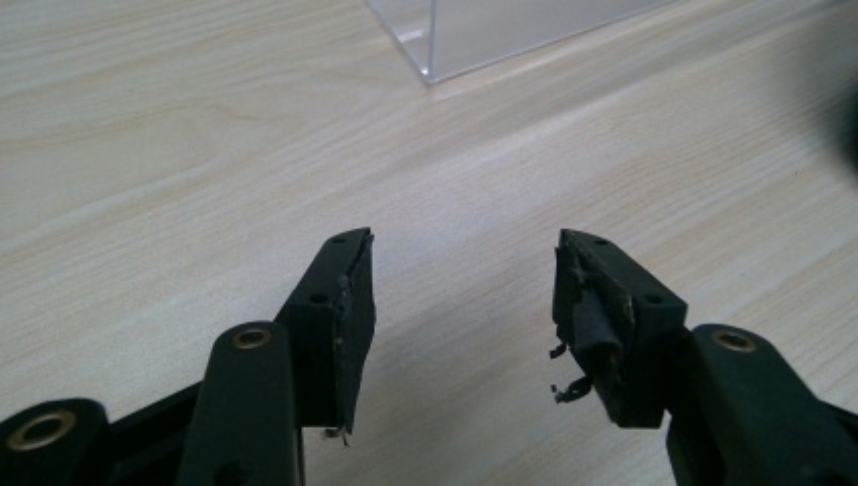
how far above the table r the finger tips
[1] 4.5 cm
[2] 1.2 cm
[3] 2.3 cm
3
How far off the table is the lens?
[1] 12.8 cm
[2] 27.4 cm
1
